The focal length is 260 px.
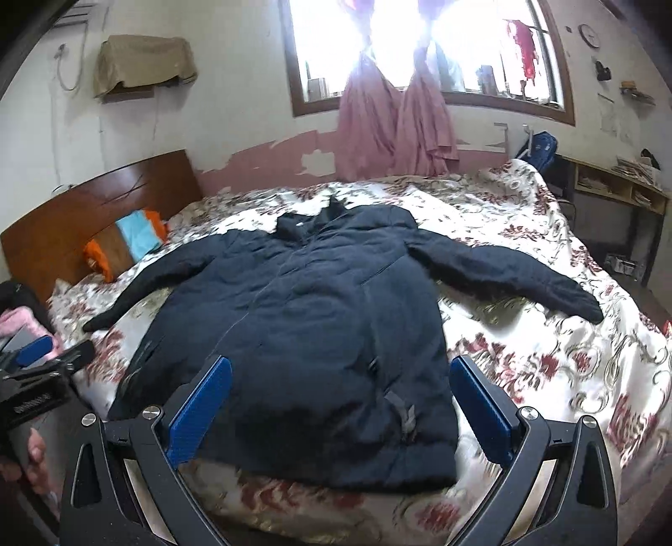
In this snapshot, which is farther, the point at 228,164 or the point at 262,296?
the point at 228,164

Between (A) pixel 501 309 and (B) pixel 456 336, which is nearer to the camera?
(B) pixel 456 336

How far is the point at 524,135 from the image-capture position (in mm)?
1045

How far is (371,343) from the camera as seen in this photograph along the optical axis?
0.288m

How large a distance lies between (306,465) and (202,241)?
0.628 metres

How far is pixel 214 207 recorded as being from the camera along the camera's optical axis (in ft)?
4.733

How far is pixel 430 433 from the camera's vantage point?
0.659 ft

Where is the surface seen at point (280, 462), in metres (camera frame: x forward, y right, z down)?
(0.187, -0.051, 0.160)

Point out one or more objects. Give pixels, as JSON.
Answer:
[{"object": "shelf desk", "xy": [618, 197]}]

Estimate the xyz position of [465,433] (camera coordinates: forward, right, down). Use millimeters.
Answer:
(223, 141, 164)

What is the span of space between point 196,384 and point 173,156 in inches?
76.33

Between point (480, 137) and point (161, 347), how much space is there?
1661 mm

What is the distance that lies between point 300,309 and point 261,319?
0.057 m

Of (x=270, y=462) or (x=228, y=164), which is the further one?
(x=228, y=164)

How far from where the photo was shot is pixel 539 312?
0.346 meters

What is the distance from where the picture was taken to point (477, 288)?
0.424 metres

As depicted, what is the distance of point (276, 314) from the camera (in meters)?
0.357

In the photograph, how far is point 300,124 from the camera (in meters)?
1.362
